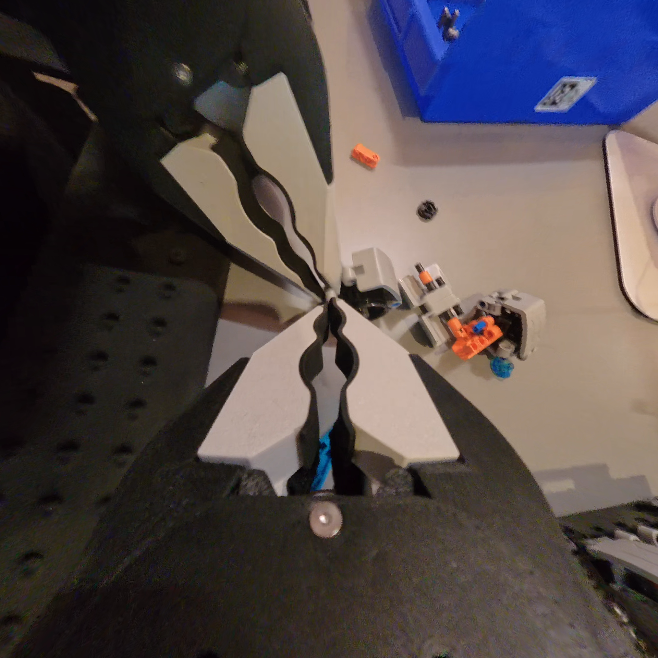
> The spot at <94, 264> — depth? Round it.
6 in
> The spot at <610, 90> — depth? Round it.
10 in
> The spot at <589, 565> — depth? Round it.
5 in
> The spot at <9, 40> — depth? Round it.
13 in
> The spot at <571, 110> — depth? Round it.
11 in
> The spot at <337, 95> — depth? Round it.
10 in
